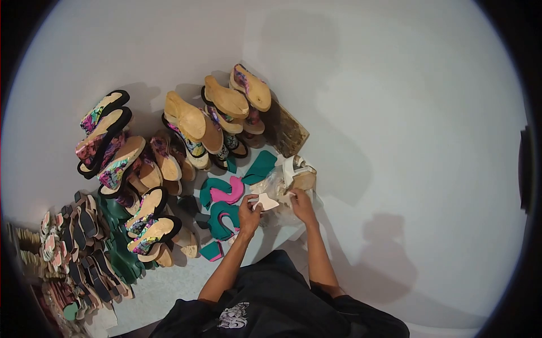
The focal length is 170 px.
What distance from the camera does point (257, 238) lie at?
69.5 cm

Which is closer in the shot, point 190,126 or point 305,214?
point 190,126

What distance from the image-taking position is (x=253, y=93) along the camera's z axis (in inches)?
21.85

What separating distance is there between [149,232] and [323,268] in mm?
533

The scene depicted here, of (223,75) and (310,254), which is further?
(223,75)

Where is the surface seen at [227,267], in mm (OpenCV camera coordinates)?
(-104, 261, 402)

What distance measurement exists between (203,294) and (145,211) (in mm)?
316

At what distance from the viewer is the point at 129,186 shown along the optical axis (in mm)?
521

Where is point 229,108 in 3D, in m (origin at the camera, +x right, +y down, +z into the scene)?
(-0.112, -0.189, 0.504)

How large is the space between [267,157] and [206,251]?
1.647ft

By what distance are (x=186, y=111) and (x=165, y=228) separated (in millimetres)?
363

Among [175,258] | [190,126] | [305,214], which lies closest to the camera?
[190,126]

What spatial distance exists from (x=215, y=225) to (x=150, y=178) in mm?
311

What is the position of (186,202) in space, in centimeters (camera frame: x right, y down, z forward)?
(-34.2, 14.0, 68.2)

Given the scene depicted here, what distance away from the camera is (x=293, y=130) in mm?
651

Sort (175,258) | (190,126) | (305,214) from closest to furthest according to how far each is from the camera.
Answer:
(190,126) → (305,214) → (175,258)

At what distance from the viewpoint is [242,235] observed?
1.544 feet

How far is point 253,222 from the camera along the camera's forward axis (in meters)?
0.495

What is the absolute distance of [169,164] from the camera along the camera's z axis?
1.756 feet

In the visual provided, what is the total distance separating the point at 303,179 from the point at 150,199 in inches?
23.15

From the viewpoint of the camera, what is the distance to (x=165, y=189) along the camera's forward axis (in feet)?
1.654

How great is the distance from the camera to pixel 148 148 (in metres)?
0.558
